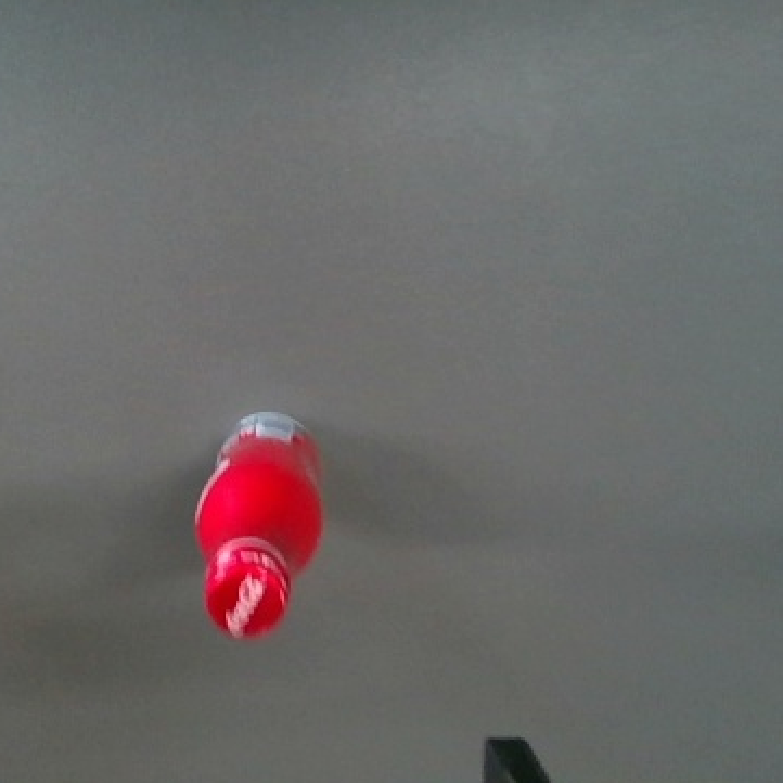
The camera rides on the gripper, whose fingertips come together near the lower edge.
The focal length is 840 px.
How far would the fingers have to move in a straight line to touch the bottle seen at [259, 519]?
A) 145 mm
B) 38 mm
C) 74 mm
A

